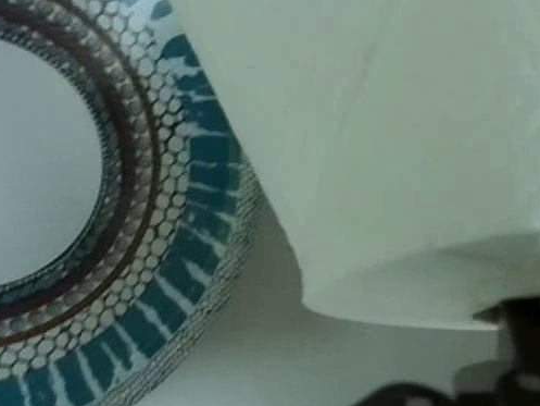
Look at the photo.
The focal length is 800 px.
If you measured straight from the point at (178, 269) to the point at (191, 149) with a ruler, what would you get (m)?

0.095

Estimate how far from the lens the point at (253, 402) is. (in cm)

70.2

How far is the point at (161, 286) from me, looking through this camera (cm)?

64.7

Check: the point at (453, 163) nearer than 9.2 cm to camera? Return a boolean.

False

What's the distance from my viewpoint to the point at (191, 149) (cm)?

64.4

